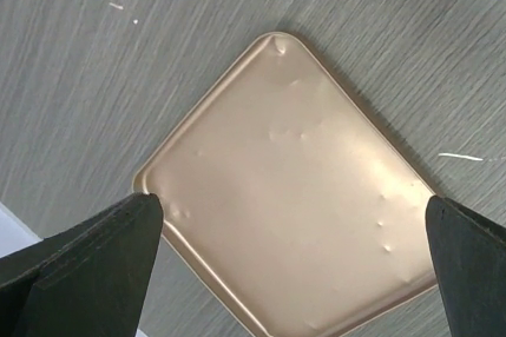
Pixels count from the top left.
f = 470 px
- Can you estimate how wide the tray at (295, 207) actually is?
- 18.9 cm
